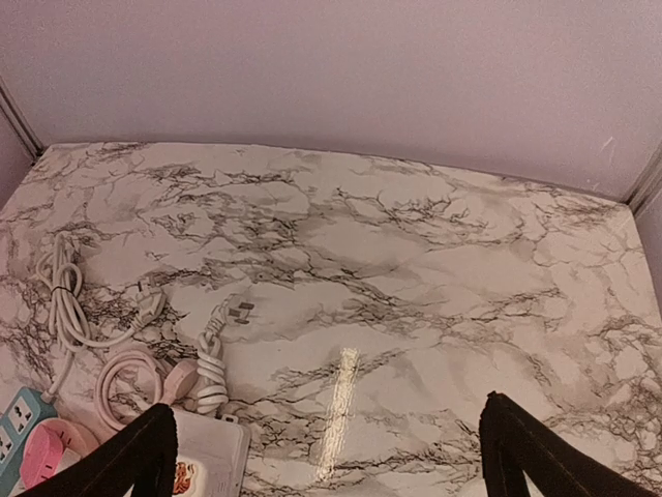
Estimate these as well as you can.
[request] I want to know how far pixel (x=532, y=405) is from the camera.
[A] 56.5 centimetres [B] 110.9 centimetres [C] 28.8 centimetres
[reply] [C]
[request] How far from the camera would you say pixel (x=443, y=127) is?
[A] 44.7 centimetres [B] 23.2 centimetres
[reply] [A]
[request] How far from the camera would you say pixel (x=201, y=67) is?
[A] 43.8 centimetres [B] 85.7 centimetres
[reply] [A]
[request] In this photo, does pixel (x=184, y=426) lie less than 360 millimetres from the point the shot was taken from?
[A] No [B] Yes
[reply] [B]
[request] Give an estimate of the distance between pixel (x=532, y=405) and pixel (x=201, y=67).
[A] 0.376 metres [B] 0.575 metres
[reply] [B]
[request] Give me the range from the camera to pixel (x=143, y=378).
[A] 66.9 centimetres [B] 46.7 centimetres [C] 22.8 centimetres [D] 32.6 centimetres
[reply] [D]
